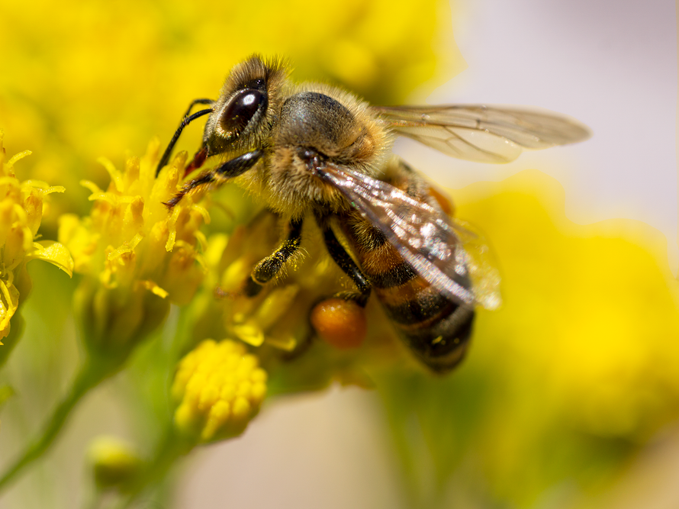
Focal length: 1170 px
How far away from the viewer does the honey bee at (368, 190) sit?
3.8cm.
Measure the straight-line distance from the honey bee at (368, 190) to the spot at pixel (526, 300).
1.8cm.
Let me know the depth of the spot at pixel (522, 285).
5.3cm.
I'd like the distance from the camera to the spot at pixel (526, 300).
5.3cm.
